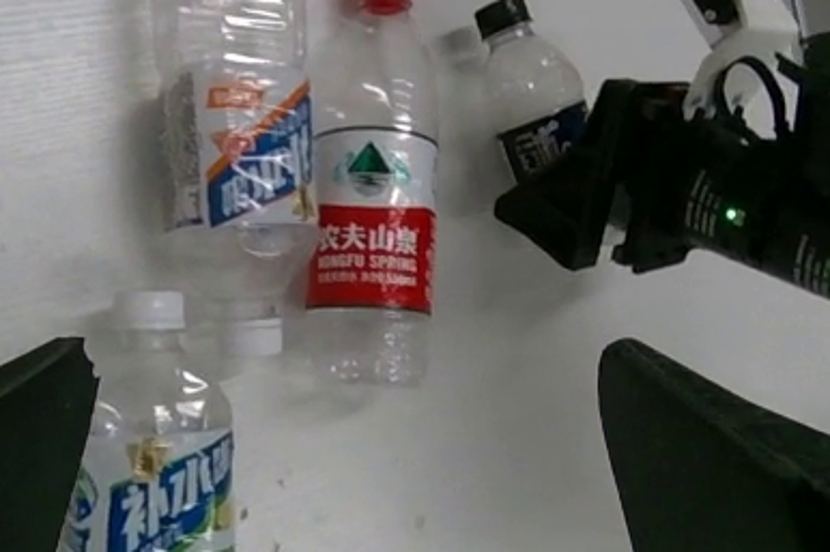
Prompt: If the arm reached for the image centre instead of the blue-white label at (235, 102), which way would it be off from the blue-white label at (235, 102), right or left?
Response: right

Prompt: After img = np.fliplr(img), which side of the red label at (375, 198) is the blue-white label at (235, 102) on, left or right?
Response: right

